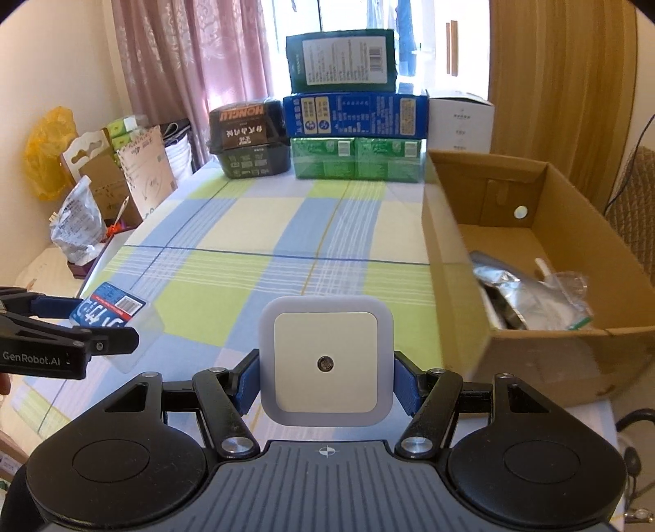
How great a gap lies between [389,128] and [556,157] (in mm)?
519

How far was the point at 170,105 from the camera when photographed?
4.653ft

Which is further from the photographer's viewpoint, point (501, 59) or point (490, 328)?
point (501, 59)

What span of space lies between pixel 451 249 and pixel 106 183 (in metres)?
1.31

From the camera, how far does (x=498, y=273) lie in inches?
11.03

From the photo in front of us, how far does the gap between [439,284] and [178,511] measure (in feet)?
1.06

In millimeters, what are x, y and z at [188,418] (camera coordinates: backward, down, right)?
(-238, 122, -125)

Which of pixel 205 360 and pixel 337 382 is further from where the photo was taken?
pixel 205 360

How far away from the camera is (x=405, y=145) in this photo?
519 mm

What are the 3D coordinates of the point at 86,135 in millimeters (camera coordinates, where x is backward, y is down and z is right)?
(-1036, -737, -1189)

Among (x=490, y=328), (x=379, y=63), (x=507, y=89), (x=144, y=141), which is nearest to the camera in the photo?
(x=490, y=328)

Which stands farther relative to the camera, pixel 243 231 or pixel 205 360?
pixel 243 231

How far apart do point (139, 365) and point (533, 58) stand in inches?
37.83

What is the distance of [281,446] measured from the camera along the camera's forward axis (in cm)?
5.7

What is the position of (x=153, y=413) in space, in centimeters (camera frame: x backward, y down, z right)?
(-6.2, 3.2, -4.3)

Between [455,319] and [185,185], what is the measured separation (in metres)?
0.68

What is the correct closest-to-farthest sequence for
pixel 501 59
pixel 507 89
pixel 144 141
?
pixel 501 59
pixel 507 89
pixel 144 141

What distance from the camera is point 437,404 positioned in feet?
0.24

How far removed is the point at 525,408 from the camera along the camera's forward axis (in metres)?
0.07

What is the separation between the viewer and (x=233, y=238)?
1.602 ft

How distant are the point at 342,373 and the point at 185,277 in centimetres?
37.8

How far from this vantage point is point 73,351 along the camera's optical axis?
0.12 metres

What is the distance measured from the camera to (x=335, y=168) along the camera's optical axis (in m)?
0.58
